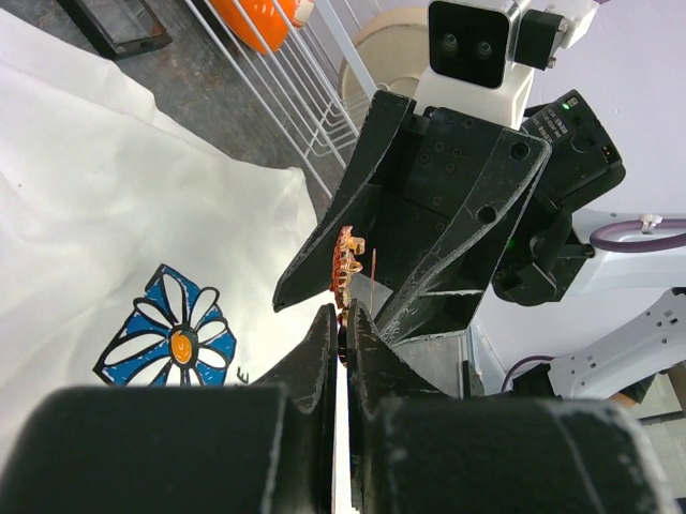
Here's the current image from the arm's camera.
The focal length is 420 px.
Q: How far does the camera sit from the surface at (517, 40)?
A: 0.193 m
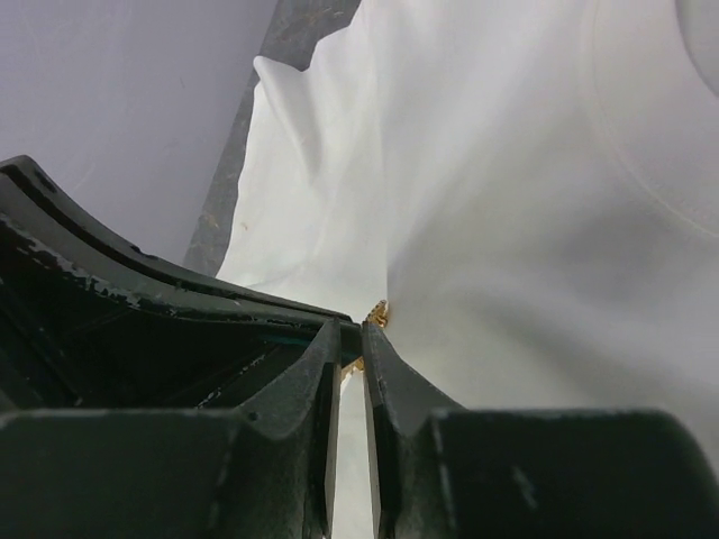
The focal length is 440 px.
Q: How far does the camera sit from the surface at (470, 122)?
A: 0.175 m
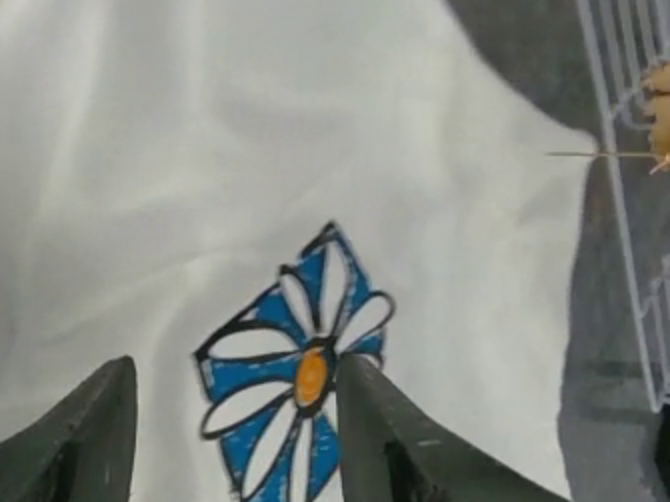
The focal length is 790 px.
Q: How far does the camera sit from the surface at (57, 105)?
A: 0.156 m
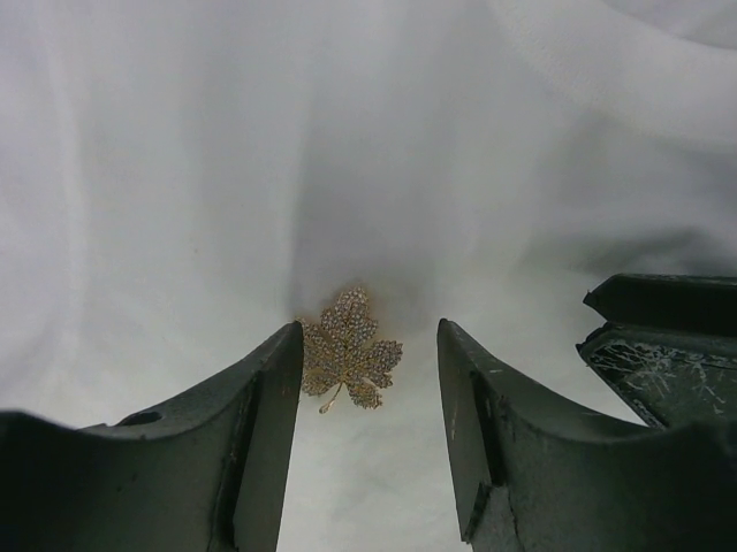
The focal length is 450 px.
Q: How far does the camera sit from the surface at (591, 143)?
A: 0.146 m
